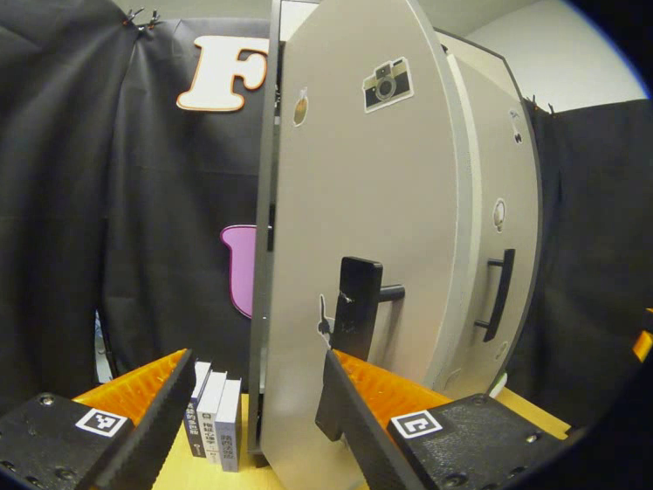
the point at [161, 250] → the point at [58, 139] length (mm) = 392
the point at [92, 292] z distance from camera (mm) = 461
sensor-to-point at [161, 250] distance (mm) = 596
